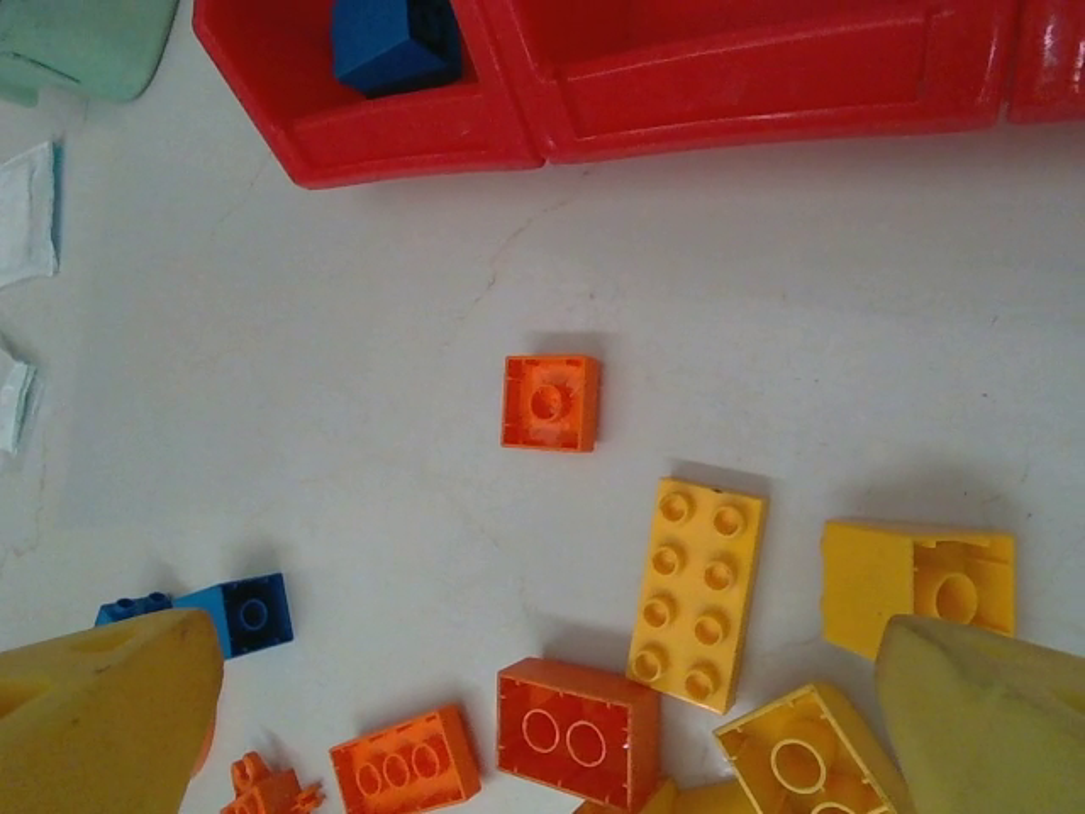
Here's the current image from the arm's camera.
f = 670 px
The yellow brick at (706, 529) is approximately 3 cm in width.
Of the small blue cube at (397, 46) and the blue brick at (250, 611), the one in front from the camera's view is the small blue cube.
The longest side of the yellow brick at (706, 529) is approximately 6 cm.
